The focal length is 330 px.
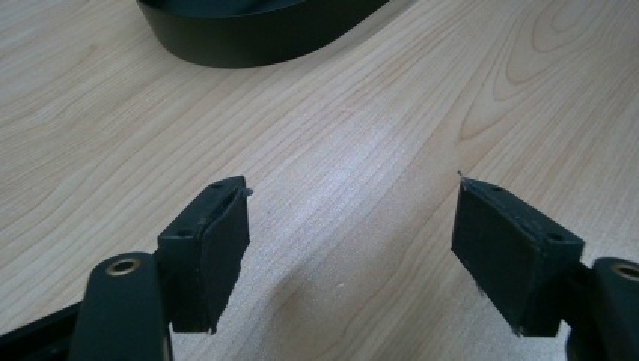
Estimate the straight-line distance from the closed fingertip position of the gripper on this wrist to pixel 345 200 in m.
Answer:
0.02

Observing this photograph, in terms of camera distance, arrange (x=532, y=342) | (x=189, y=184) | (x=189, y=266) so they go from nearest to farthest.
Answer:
(x=189, y=266), (x=532, y=342), (x=189, y=184)

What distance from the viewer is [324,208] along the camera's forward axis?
13.4 centimetres

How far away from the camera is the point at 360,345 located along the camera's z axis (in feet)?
0.35

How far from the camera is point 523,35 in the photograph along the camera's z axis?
0.585 ft

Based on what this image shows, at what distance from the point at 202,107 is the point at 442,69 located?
127 millimetres

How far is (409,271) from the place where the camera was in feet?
0.39

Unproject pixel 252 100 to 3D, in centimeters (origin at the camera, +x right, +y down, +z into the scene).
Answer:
(-3.5, -4.3, 17.2)

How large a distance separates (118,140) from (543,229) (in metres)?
0.18

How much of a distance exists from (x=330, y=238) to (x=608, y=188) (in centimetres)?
11.0

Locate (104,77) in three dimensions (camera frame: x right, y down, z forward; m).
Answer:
(-0.129, -0.062, 0.195)

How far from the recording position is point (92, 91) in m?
0.19

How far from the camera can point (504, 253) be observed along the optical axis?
7.3cm

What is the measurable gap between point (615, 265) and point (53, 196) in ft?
0.66

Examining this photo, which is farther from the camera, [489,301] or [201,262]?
[489,301]

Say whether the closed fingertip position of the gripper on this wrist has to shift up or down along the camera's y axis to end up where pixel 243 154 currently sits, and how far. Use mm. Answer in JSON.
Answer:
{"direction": "up", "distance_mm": 20}

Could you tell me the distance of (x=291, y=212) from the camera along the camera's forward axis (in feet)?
0.44

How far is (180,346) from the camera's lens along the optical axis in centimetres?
10.9

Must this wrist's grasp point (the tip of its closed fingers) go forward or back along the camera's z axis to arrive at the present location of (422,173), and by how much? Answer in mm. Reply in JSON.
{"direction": "forward", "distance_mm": 25}

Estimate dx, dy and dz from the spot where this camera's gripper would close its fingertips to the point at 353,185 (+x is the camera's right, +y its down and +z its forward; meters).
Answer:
(0.005, -0.005, 0.025)

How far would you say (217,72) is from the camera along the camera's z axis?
0.19 metres

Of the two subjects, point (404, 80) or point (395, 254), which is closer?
point (395, 254)

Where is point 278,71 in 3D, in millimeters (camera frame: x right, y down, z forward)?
(-23, -61, 182)

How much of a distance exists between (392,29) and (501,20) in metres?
0.06

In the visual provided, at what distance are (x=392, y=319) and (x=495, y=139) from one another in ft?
0.30

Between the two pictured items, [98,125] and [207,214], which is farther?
[98,125]

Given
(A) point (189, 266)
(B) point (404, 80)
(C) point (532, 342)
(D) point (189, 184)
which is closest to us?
(A) point (189, 266)
